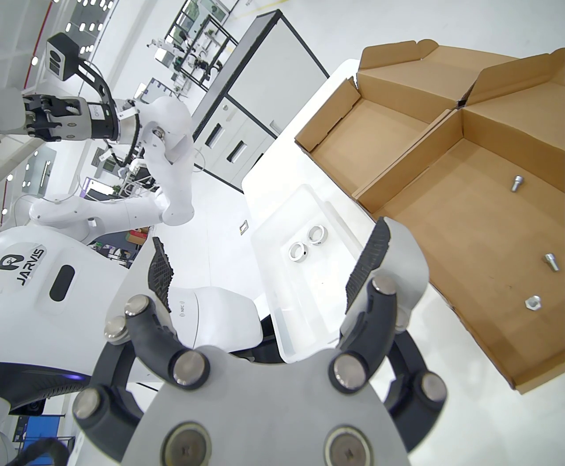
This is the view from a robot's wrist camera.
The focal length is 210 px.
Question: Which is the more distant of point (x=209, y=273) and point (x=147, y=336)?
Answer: Point (x=209, y=273).

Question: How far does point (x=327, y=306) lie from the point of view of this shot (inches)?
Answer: Roughly 16.5 in.

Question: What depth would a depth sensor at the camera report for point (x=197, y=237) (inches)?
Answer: Roughly 123.6 in.

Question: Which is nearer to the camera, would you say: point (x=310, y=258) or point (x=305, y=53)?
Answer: Point (x=310, y=258).

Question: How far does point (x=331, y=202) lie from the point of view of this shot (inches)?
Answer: Roughly 20.2 in.

